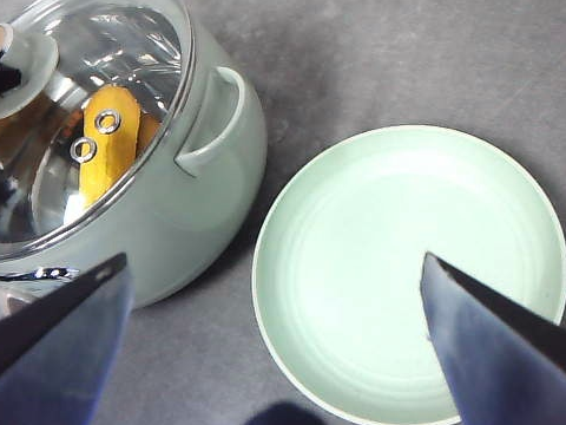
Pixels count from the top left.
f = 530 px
Query: If someone accidentally deleted half the image and the lid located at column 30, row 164 vanished, which half went, left or right?
Result: left
Query: In the camera's view, which direction should the gripper travel to get farther from the lid, right or left?
Result: right
Query: If something struck the plate located at column 394, row 194 on its left as seen in the photo, would the plate located at column 394, row 194 move toward the middle or the edge of the frame?
Result: the edge
